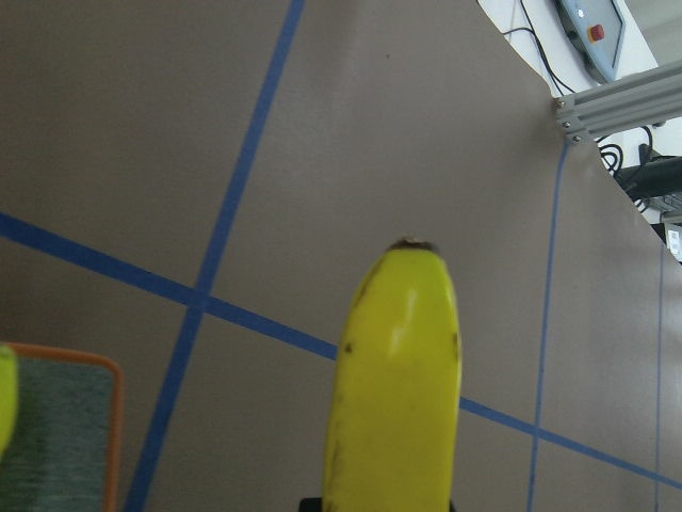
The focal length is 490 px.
Of pixel x=151, y=458 and pixel x=634, y=148, nearest the camera position is pixel x=151, y=458.
Of pixel x=671, y=362 and pixel x=386, y=238, nearest the camera position is pixel x=386, y=238.
Of pixel x=373, y=70 and pixel x=597, y=388, nearest the camera position is pixel x=373, y=70.
Measured from the camera, pixel x=210, y=21 is 30.2 cm away.
